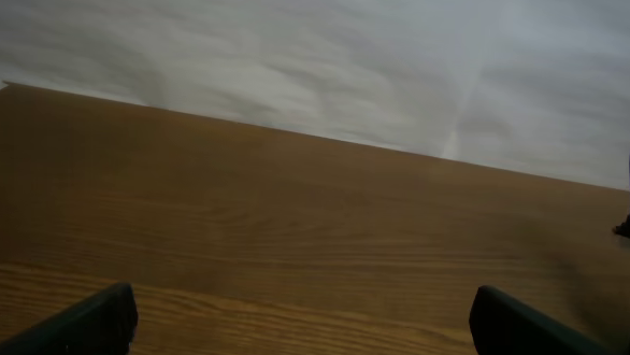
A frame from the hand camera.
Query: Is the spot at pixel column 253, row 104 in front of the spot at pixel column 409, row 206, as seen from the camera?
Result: no
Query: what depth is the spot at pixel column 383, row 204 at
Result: 487 millimeters
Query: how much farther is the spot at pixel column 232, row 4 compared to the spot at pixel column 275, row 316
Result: 237 millimeters
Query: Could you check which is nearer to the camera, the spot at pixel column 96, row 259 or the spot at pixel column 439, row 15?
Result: the spot at pixel column 96, row 259
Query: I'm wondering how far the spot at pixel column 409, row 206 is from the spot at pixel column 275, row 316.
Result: 273 millimeters
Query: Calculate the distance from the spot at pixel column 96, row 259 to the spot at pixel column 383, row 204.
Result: 347 millimeters
